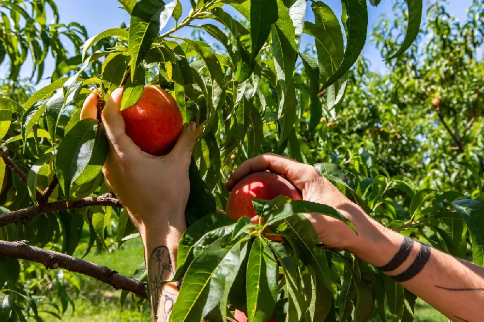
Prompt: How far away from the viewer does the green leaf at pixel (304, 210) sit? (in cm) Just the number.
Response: 73.6

